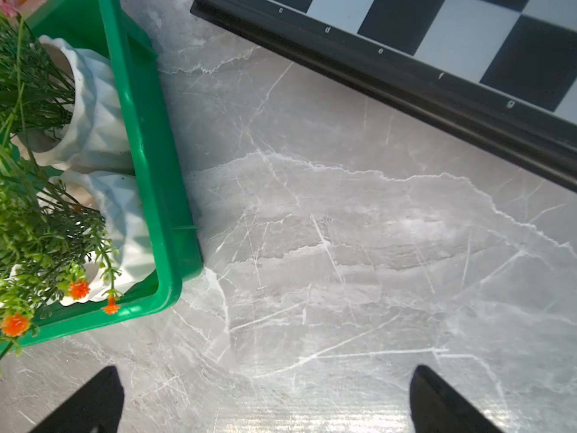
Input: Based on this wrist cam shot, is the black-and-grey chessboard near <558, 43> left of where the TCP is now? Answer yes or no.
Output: no
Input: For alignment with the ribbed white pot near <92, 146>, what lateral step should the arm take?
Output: left: 0.126 meters
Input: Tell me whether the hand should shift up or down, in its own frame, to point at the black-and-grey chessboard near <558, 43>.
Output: up
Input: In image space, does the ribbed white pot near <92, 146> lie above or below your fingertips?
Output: above
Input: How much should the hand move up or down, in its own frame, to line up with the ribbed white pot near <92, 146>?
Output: up: 0.035 meters
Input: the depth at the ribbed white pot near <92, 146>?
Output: 0.211 meters
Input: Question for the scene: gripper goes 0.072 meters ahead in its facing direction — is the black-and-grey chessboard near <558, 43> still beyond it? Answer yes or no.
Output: yes
